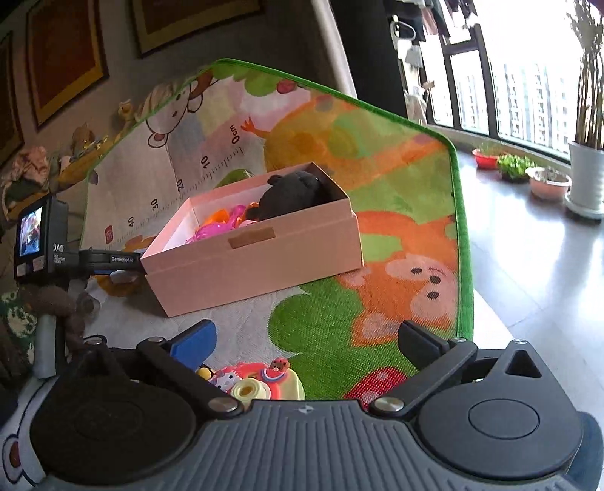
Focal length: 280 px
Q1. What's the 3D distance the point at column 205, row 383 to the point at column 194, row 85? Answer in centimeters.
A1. About 75.7 cm.

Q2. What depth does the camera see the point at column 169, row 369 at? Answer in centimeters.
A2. About 6.9 cm.

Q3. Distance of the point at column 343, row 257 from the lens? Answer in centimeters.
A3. About 23.9 cm.

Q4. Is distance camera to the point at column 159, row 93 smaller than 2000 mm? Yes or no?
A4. Yes.

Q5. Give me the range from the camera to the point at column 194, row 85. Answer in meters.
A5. About 0.588 m.

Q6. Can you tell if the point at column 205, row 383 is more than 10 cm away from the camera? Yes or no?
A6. No.

